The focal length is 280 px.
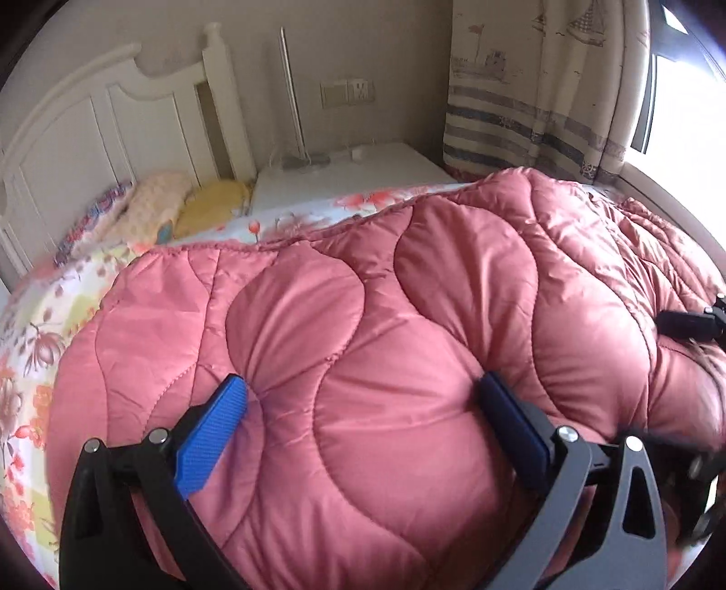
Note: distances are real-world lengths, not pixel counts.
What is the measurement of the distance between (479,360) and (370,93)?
101.5 centimetres

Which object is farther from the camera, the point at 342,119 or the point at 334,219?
the point at 342,119

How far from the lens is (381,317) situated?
0.125 metres

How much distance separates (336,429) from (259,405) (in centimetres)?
3.7

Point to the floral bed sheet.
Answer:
(41, 317)

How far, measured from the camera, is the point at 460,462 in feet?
0.273

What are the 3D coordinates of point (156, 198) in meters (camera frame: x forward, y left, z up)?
(0.655, 0.635, 0.313)

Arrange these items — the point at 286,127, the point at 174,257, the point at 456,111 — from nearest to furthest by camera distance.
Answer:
1. the point at 174,257
2. the point at 456,111
3. the point at 286,127

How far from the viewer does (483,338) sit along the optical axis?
118 millimetres

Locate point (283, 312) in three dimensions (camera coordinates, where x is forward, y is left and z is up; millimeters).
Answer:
(135, 38, -7)

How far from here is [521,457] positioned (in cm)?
7.1

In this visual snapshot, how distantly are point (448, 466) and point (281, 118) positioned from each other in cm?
102.8

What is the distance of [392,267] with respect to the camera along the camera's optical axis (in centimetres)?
15.0

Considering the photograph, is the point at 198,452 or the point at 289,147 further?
the point at 289,147

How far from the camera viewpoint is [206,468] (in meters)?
0.071

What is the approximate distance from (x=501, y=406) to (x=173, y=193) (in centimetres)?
98.0

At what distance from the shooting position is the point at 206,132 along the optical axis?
720 millimetres

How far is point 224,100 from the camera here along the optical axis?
65.5 cm
